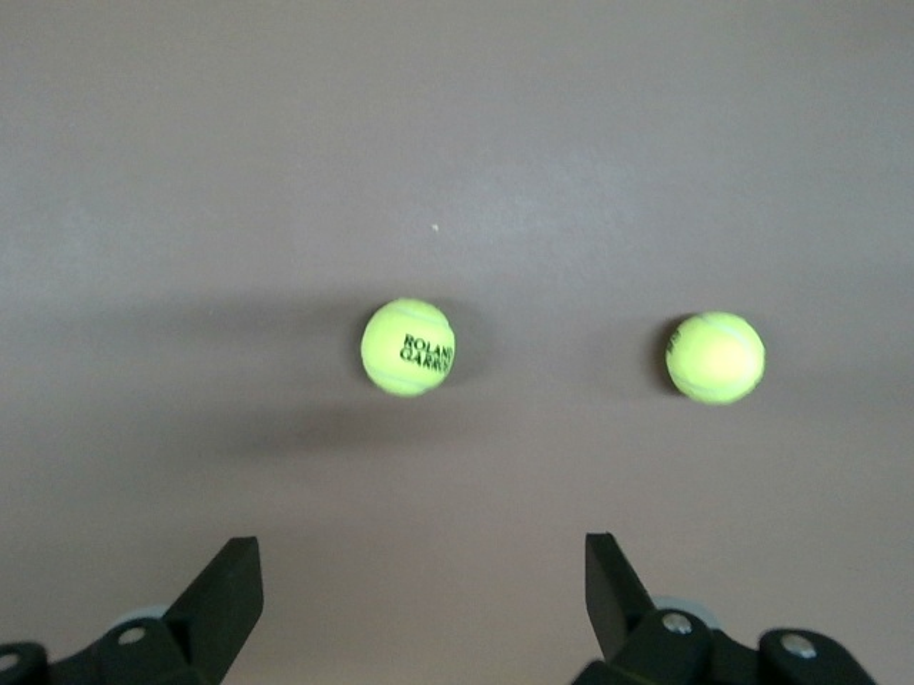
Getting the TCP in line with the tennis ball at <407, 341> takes 0.9 in left and 1.5 in up.
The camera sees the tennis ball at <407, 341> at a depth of 14.7 in.
